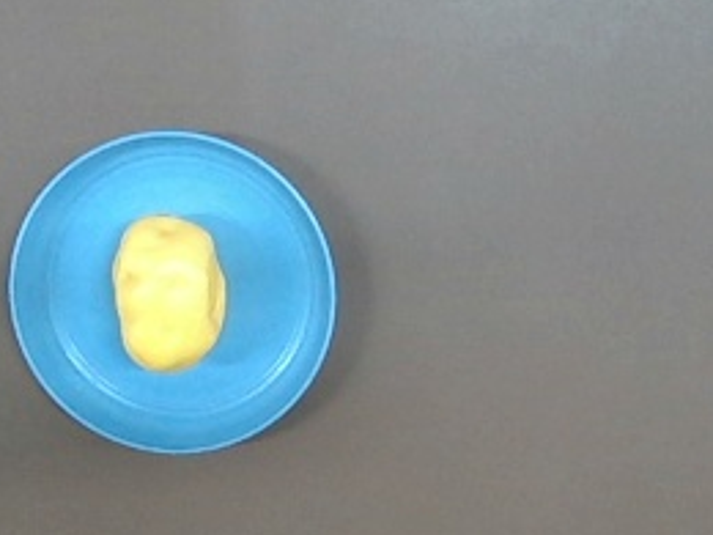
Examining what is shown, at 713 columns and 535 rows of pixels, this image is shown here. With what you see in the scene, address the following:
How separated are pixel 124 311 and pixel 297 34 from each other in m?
0.193

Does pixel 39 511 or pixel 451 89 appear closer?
pixel 451 89

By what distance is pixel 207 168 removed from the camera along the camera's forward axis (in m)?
0.638

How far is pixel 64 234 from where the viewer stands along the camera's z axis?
64.5 centimetres

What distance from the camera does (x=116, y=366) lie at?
0.662m

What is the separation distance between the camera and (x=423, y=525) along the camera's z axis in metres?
0.683

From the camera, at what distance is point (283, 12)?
0.632 metres

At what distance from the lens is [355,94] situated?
0.639 m

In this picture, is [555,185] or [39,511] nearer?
[555,185]

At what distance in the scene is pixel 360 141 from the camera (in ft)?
2.111

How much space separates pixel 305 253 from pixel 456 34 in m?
0.159

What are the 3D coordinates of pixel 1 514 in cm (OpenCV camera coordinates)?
(-23.0, 16.0, 69.0)

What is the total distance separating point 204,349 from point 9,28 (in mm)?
228

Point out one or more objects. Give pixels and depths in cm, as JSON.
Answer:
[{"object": "plate", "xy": [275, 336], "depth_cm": 65.5}, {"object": "potato", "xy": [171, 292], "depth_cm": 60.6}]

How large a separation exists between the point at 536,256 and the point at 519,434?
114 mm

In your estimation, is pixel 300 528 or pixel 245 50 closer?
pixel 245 50

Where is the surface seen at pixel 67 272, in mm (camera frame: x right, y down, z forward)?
(-177, 3, 650)

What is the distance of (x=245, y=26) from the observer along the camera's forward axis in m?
0.634
